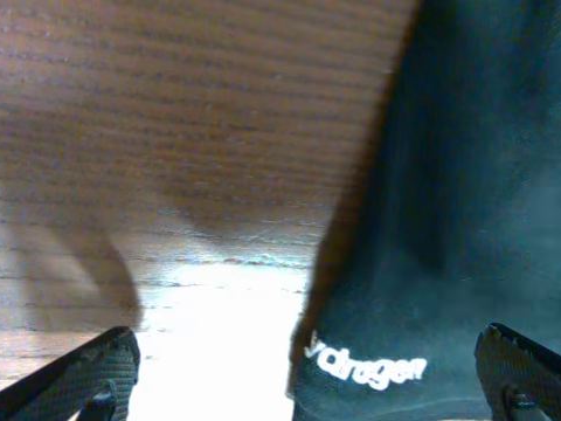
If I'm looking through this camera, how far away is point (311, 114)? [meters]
0.098 meters
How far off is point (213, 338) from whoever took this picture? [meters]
0.110 meters
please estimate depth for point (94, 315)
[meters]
0.102 meters
